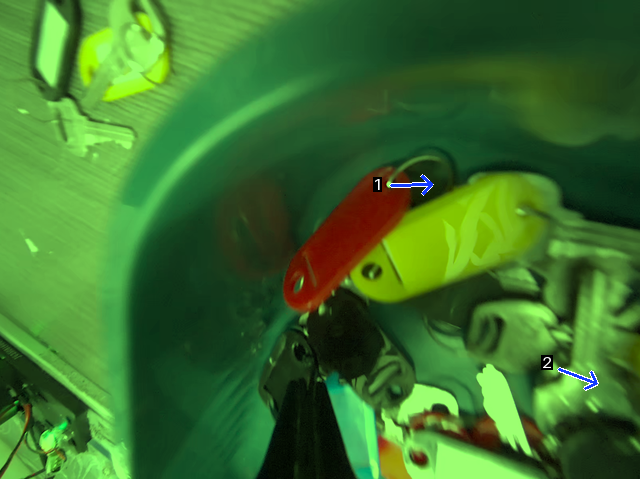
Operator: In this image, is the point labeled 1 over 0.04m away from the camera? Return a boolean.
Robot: true
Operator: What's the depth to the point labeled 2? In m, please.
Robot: I'd say 0.076m.
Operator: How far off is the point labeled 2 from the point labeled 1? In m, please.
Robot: It's about 0.069m.
